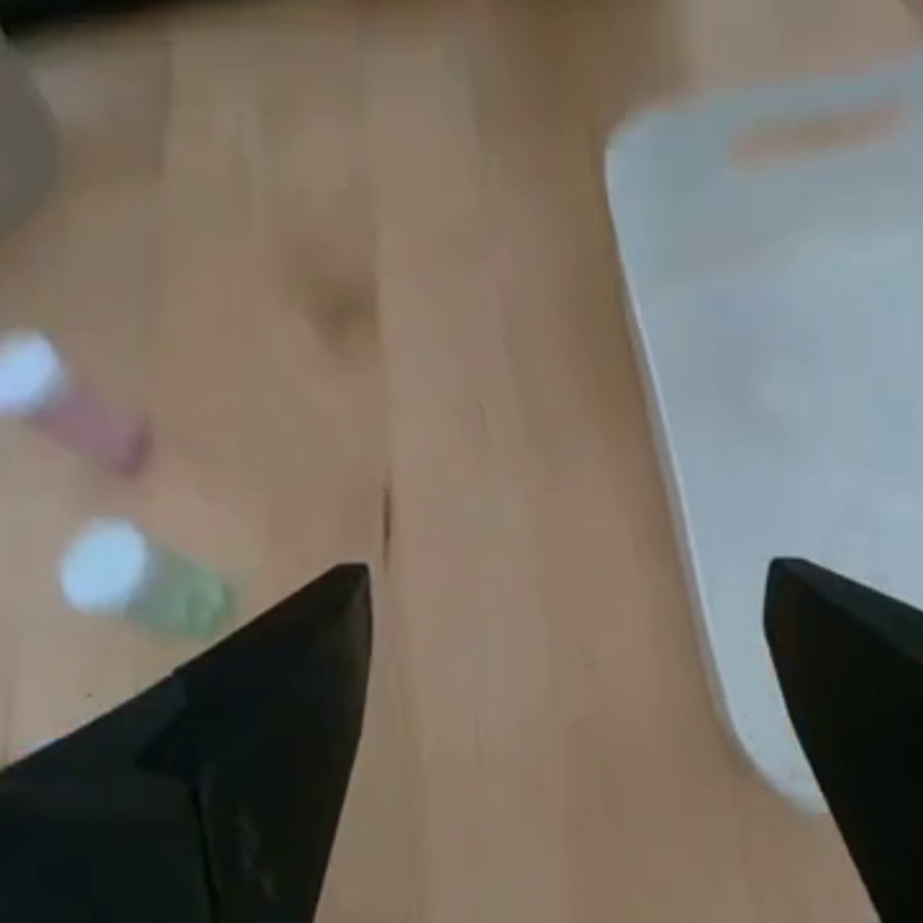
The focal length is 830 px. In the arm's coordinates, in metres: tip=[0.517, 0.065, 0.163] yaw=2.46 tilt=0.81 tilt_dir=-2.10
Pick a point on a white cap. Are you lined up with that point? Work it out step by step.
White cap: at (21, 370)
Where the gripper would land, going straight down: (620, 743)
Gap right in the picture: about -0.178 m
Gap up in the picture: about 0.105 m
Picture right, in the arm's axes = (cos(yaw), sin(yaw)) = (cos(2.46), sin(2.46)) = (-0.777, 0.630)
Picture up, in the arm's axes = (-sin(yaw), cos(yaw)) = (-0.630, -0.777)
Move = gap right * picture right + gap up * picture up = -0.178 * (-0.777, 0.630) + 0.105 * (-0.630, -0.777) = (0.072, -0.194) m
Target = tip + move = (0.517, 0.065) + (0.072, -0.194) = (0.589, -0.129) m
Distance to move = sqrt(0.072^2 + (-0.194)^2) = 0.207 m
Lined up (within 0.02 m)? 0.207 >= 0.02, so no
